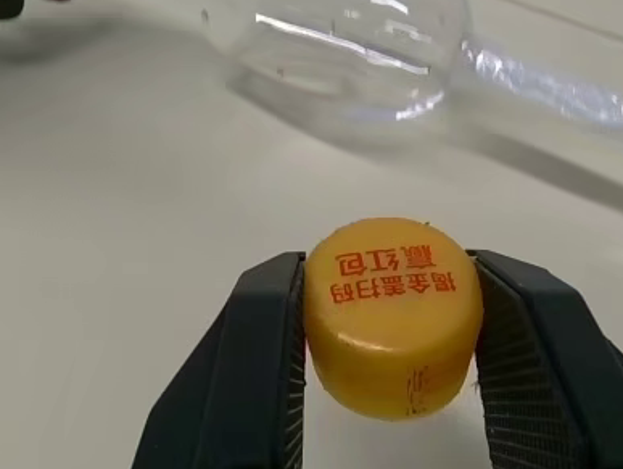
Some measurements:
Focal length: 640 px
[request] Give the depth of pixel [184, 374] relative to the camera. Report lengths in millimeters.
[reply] approx. 70 millimetres
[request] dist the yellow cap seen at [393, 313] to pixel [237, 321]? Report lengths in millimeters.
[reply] approx. 22 millimetres
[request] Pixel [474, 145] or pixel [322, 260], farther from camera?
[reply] pixel [474, 145]
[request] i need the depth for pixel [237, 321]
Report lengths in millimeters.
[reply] approx. 74 millimetres
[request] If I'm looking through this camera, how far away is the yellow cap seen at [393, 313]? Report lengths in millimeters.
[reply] approx. 84 millimetres
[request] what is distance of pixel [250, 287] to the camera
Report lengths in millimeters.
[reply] approx. 81 millimetres
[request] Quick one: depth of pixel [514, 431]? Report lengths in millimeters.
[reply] approx. 77 millimetres
